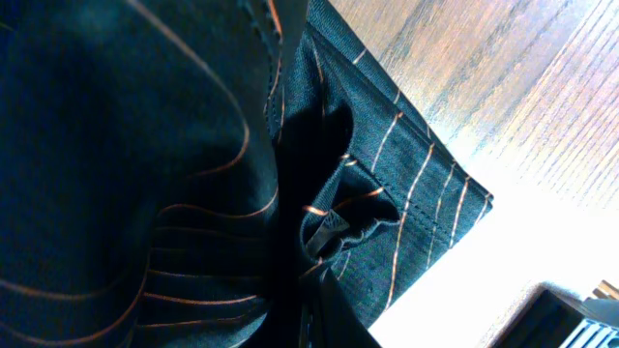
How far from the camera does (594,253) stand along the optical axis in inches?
6.76

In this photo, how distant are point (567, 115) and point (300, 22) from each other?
0.355ft

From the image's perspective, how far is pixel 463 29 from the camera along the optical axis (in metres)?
0.084

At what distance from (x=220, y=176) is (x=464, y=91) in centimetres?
7.4

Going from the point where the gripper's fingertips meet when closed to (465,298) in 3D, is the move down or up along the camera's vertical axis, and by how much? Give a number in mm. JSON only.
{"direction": "down", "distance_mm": 22}

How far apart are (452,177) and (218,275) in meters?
0.078

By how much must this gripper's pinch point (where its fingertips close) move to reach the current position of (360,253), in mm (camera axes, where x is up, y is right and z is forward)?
(9, 18, 7)

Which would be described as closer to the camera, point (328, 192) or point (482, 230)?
point (328, 192)

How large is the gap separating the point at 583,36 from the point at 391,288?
0.105 metres

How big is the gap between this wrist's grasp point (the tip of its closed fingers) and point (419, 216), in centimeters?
4.3

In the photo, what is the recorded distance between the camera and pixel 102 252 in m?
0.068

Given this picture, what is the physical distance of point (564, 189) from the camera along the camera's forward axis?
0.440ft

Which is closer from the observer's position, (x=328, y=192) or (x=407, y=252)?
(x=328, y=192)

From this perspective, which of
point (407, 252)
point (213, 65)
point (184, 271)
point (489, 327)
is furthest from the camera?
point (489, 327)

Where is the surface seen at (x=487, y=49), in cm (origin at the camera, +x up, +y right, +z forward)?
(3.5, 5.2, 8.9)

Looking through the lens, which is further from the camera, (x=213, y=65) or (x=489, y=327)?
(x=489, y=327)

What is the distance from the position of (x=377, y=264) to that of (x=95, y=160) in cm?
8.5

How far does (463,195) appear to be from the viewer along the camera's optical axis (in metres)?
0.107

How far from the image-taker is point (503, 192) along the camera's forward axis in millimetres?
119

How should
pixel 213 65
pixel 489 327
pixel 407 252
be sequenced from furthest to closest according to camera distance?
pixel 489 327 → pixel 407 252 → pixel 213 65

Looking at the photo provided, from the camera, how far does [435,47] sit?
0.271 feet

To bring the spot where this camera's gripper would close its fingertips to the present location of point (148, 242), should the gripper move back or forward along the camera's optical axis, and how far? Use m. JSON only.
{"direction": "back", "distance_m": 0.019}

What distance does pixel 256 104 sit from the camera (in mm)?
68

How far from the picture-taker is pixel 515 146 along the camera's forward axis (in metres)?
0.111

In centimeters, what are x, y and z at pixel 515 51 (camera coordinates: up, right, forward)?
(3.6, 6.2, 9.3)

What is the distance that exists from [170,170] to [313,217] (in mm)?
38

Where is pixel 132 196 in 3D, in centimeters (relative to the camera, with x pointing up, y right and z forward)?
(-0.5, -3.8, 6.8)
